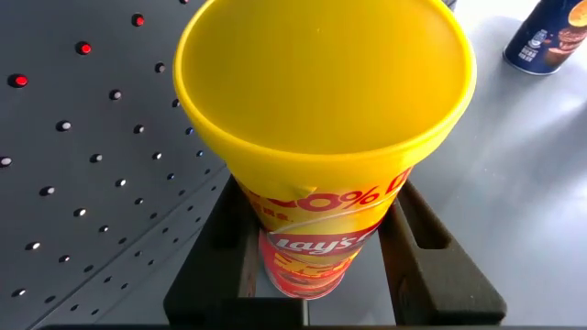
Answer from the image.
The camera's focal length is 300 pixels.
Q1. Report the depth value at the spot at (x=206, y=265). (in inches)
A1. 2.9in

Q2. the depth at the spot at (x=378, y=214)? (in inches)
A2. 3.4in

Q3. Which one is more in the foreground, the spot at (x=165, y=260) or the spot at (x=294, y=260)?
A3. the spot at (x=294, y=260)

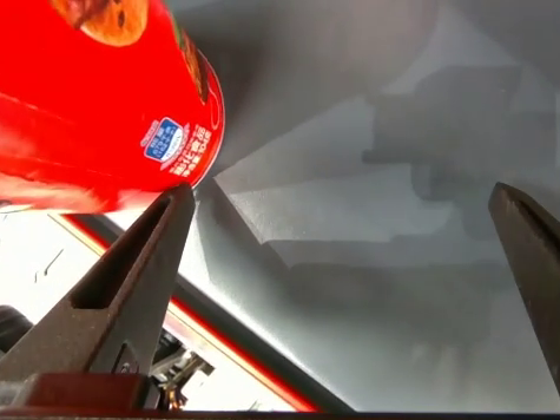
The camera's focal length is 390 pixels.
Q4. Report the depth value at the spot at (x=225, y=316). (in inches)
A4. 5.5in

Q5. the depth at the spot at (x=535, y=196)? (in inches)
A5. 5.0in

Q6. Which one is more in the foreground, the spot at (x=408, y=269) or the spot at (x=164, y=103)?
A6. the spot at (x=164, y=103)

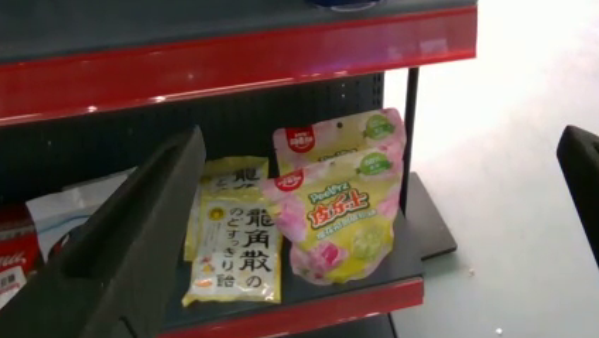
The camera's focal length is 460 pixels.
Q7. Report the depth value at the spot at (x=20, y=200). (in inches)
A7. 33.9in

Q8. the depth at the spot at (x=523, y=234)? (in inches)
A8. 53.5in

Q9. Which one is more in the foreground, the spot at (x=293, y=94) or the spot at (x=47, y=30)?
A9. the spot at (x=47, y=30)

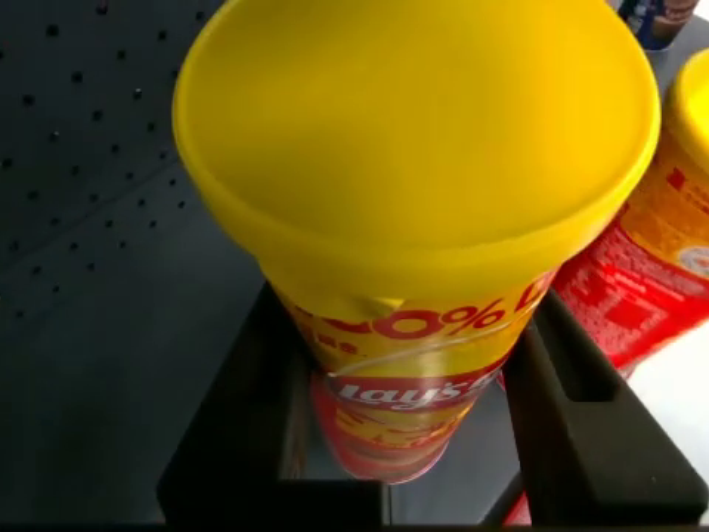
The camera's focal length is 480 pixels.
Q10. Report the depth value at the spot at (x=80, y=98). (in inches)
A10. 10.1in

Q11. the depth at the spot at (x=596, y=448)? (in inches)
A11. 2.7in

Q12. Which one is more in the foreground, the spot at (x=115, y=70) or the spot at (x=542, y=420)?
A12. the spot at (x=542, y=420)

